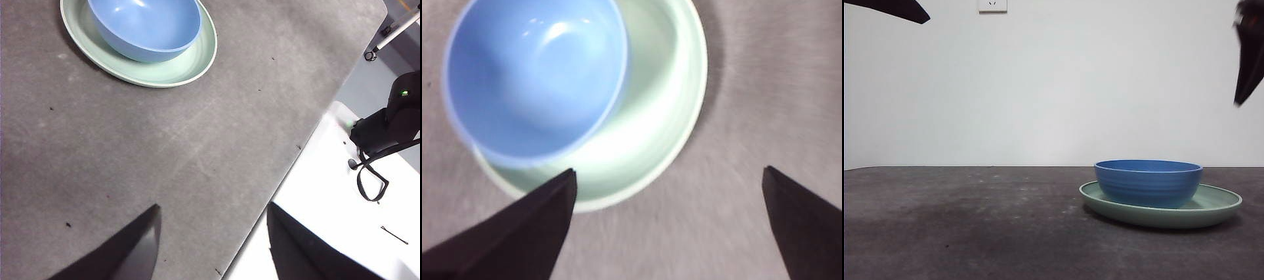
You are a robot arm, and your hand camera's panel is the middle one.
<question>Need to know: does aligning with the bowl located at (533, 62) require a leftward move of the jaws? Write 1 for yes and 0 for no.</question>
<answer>1</answer>
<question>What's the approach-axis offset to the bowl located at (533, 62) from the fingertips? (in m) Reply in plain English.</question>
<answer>Close to 0.179 m.</answer>
